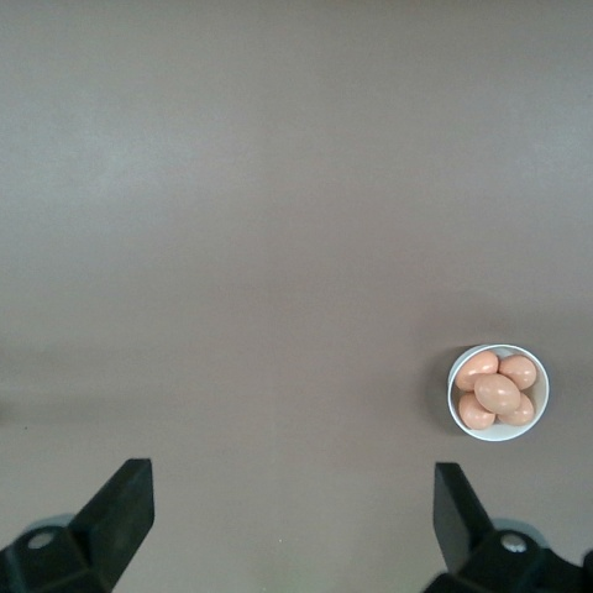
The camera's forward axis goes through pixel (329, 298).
Q: camera frame is x right, y down, z forward. where is the egg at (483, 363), in m?
A: (0.179, 0.076, 0.553)
